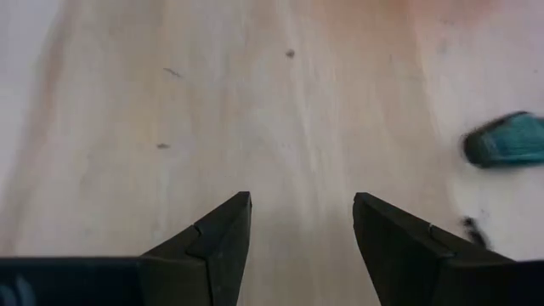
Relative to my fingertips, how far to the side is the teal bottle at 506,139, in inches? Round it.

right 4in

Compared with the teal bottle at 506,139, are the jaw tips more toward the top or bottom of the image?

bottom

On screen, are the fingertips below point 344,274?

no

